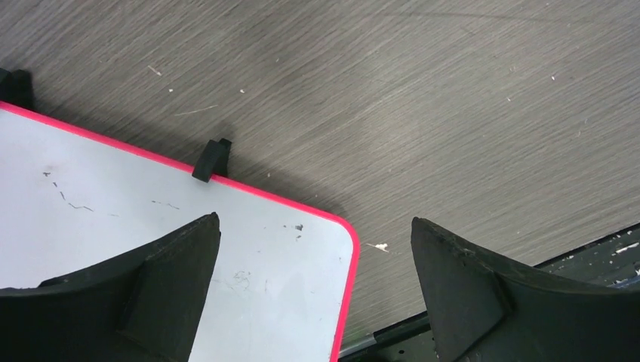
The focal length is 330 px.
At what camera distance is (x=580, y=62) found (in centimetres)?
24.4

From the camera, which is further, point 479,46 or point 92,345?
point 479,46

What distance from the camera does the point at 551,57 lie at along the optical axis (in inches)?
9.56

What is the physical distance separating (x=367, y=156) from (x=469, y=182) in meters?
0.095

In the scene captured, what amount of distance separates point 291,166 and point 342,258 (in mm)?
88

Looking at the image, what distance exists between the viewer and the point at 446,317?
0.107 m

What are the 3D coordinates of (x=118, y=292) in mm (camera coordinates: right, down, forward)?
(-46, 25, 74)

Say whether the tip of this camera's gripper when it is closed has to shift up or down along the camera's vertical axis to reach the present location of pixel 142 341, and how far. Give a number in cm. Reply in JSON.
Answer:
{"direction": "down", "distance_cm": 2.3}

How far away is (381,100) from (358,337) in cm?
26.3

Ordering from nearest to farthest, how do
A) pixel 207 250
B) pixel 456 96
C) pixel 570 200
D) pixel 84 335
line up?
pixel 84 335 < pixel 207 250 < pixel 456 96 < pixel 570 200

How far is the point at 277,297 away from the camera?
0.791 ft

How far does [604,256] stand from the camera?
0.319m

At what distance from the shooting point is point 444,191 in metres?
0.290

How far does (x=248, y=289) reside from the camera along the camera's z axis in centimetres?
23.9

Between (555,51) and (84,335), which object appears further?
(555,51)

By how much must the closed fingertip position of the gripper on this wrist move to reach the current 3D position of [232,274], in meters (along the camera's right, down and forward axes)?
(-0.062, 0.049, 0.090)

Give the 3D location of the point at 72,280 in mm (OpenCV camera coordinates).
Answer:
(-56, 22, 73)

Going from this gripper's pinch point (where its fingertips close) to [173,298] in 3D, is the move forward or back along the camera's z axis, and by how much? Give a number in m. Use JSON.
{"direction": "back", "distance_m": 0.048}

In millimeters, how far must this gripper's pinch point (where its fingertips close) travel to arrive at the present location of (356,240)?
126

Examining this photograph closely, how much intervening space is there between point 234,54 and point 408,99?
13.8 centimetres

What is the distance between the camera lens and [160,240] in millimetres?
107

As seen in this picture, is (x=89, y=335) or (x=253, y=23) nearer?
(x=89, y=335)

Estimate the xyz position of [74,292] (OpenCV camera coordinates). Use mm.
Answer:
(-46, 21, 61)

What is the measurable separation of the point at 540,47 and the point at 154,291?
290mm

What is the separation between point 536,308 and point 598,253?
13.66 inches

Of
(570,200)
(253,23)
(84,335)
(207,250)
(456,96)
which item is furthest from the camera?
(570,200)

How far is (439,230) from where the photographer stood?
118 mm
